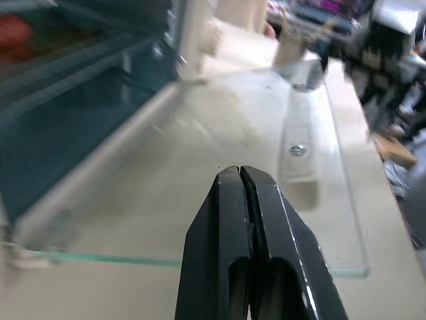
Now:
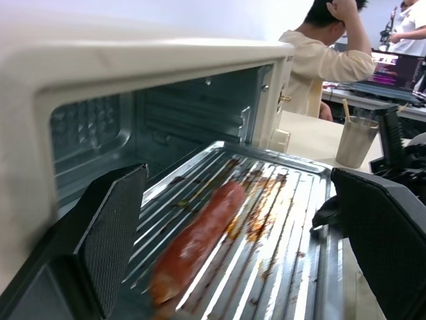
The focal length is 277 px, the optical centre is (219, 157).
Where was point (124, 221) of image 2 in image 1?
on the gripper
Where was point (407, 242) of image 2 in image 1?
on the gripper
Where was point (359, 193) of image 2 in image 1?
on the gripper
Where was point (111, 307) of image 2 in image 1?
on the gripper
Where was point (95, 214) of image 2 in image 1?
on the gripper
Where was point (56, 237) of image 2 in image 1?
on the gripper
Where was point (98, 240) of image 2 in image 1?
on the gripper
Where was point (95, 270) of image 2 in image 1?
on the gripper
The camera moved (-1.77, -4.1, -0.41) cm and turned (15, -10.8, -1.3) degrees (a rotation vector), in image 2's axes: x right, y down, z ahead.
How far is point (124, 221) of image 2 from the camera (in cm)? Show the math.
In image 1: it moves with the camera, so can't triangulate
Estimated depth ≈ 7.8 cm
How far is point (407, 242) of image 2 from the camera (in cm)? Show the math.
In image 1: it moves with the camera, so can't triangulate
Estimated depth ≈ 6.3 cm
